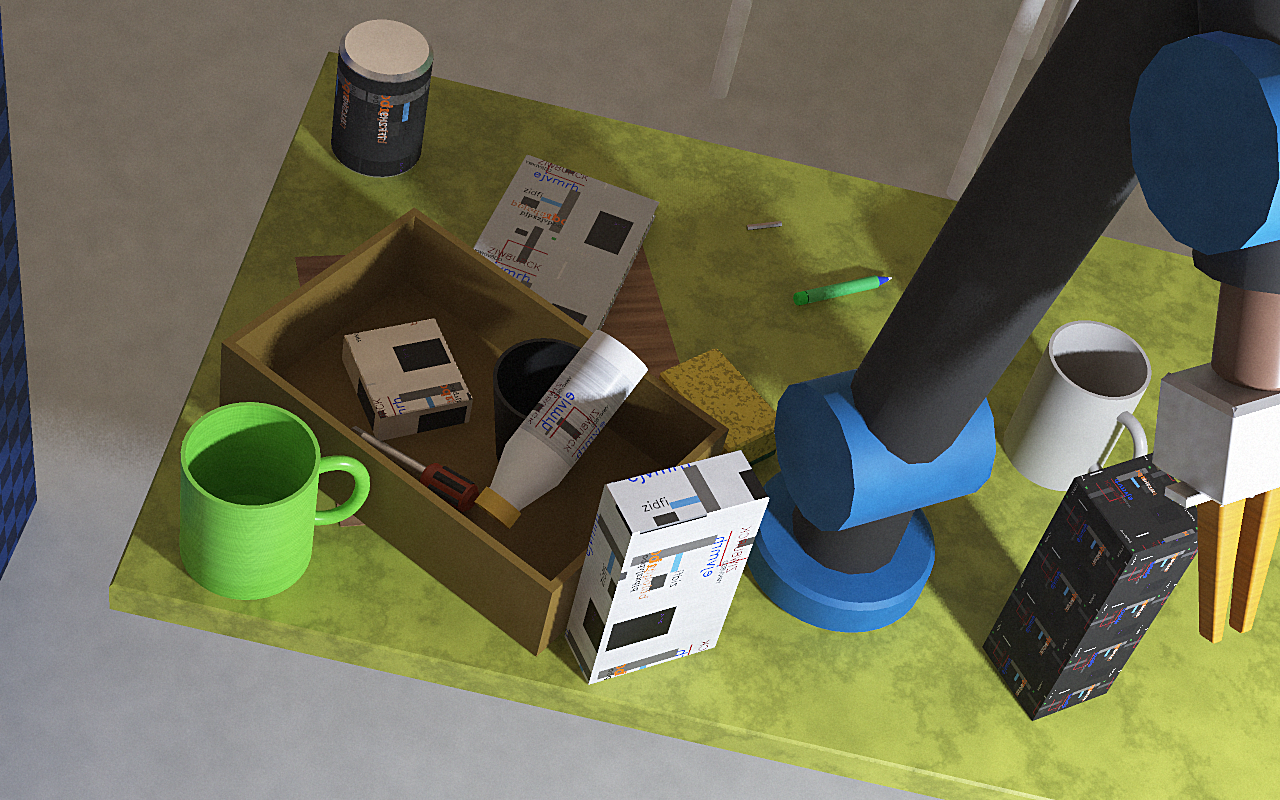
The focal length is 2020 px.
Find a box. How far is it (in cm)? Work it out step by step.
Pixel: (1092, 586)
Edge pixels: (1035, 550), (1150, 624)
Span in the image = sqrt((1150 - 1035)^2 + (624 - 550)^2) = 137 px
Actual span: about 9.4 cm
Distance from the camera = focal length * actual span / span in the image = 2020 * 9.4 / 137 = 138.6 cm
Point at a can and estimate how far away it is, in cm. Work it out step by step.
Pixel: (381, 98)
Edge pixels: (372, 176), (389, 20)
Span in the image = sqrt((389 - 372)^2 + (176 - 20)^2) = 157 px
Actual span: about 12.6 cm
Distance from the camera = focal length * actual span / span in the image = 2020 * 12.6 / 157 = 162.1 cm
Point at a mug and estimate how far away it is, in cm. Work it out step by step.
Pixel: (250, 474)
Edge pixels: (194, 579), (306, 424)
Span in the image = sqrt((306 - 194)^2 + (579 - 424)^2) = 191 px
Actual span: about 13.0 cm
Distance from the camera = focal length * actual span / span in the image = 2020 * 13.0 / 191 = 137.5 cm
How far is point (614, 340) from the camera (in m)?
1.360
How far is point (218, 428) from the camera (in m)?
1.343
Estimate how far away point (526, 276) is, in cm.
157.7
